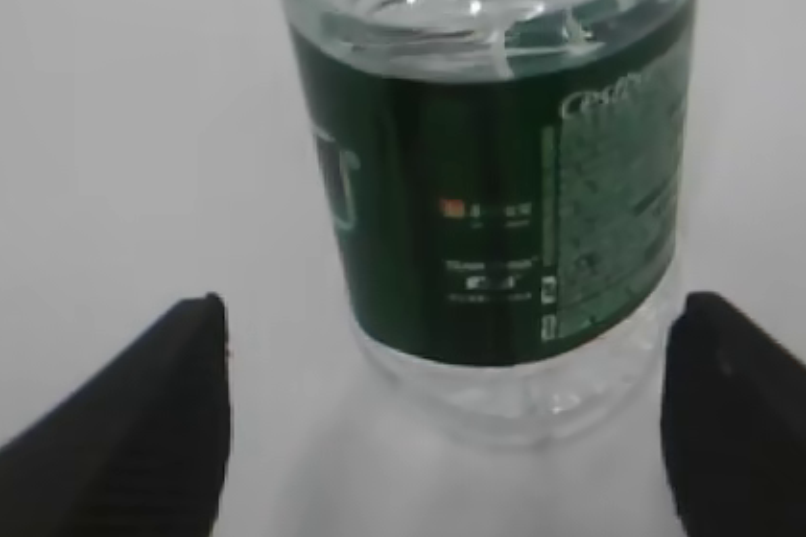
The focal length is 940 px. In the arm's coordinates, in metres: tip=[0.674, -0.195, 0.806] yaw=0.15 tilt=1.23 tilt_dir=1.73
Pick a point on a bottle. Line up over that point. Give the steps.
Bottle: at (492, 146)
Spot straight below the gripper: (446, 508)
Gap right in the image: about 0.007 m
Gap up in the image: about 0.016 m
Image right, in the arm's axes = (cos(yaw), sin(yaw)) = (cos(0.15), sin(0.15)) = (0.989, 0.149)
Image up, in the arm's axes = (-sin(yaw), cos(yaw)) = (-0.149, 0.989)
Move = gap right * image right + gap up * image up = 0.007 * (0.989, 0.149) + 0.016 * (-0.149, 0.989) = (0.005, 0.017) m
New position = tip + move = (0.674, -0.195) + (0.005, 0.017) = (0.679, -0.178) m
Distance to move = sqrt(0.005^2 + 0.017^2) = 0.018 m
Lined up before moving (within 0.02 m)? 0.018 < 0.02, so yes
